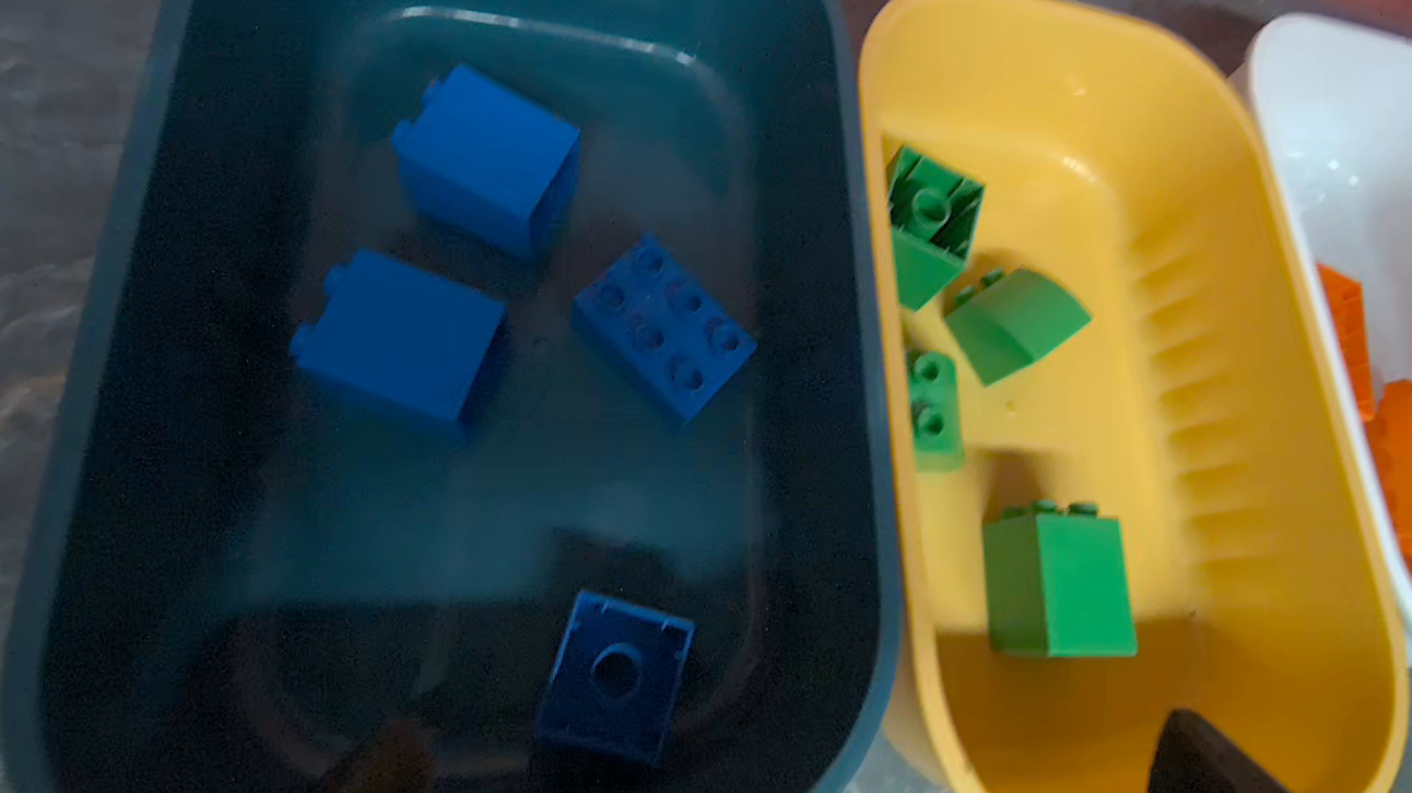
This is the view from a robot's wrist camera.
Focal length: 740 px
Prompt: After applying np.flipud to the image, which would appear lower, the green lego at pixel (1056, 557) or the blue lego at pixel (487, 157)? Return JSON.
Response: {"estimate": "the blue lego"}

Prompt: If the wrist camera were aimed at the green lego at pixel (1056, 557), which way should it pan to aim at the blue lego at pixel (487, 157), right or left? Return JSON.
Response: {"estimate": "left"}

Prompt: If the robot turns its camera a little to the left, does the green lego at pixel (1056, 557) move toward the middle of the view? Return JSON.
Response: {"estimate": "no"}

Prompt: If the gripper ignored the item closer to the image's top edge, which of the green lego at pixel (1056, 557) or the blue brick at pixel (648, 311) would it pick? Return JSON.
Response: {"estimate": "the green lego"}

